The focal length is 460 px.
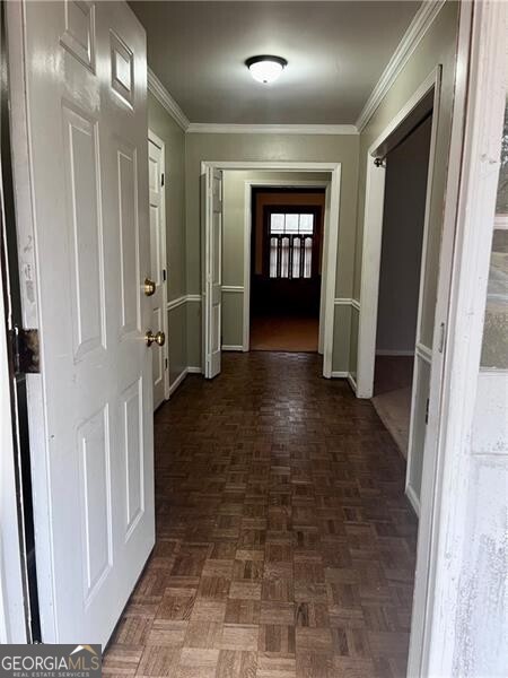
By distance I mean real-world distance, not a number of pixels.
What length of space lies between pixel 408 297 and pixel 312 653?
482 cm

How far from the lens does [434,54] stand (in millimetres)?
2160

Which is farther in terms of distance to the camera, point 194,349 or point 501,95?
point 194,349

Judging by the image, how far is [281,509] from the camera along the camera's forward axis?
223 cm

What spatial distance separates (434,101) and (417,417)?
155 cm

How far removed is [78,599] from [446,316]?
3.75 feet

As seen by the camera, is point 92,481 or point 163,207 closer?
point 92,481

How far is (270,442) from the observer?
301 cm

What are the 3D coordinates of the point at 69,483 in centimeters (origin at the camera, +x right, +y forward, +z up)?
(-45, 110, -35)

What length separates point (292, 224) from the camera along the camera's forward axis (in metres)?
9.99

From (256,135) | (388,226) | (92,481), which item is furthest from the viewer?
(388,226)

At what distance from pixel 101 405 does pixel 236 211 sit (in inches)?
184

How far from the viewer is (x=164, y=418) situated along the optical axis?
3434 millimetres

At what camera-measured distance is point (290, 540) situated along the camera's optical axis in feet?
6.52

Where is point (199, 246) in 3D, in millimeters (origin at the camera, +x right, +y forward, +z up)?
(-550, 4590, 925)

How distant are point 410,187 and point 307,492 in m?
4.24

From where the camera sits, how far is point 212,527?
6.82ft

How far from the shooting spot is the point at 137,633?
1490 mm

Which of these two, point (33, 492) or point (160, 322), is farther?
point (160, 322)

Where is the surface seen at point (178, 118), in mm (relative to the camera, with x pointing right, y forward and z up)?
(-655, 3986, 1927)

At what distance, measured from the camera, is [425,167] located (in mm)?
5305

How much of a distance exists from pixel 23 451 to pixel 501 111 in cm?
118

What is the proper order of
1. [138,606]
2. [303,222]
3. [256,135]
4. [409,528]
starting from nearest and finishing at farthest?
[138,606] → [409,528] → [256,135] → [303,222]
